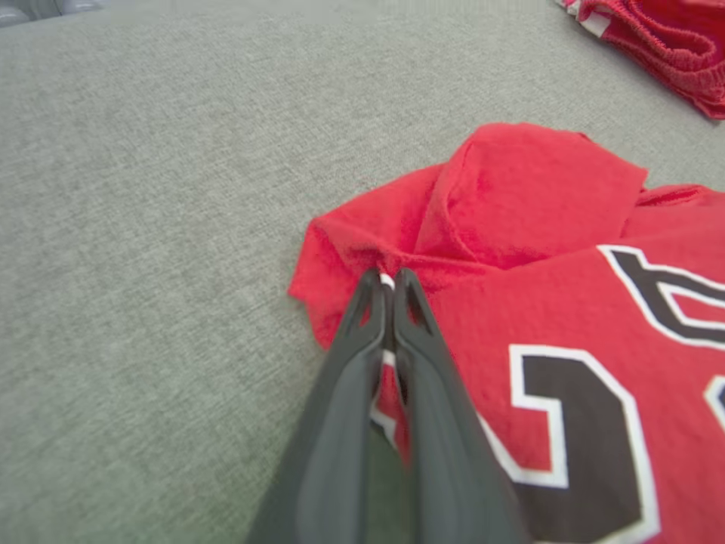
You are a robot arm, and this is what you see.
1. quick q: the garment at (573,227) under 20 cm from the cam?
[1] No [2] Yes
2
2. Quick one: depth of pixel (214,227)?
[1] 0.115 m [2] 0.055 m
1
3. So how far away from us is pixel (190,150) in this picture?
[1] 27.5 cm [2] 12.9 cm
2
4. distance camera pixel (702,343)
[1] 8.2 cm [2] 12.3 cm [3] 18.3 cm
1
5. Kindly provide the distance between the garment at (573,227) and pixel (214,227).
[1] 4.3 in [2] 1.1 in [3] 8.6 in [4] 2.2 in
1
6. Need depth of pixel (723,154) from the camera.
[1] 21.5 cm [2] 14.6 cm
1
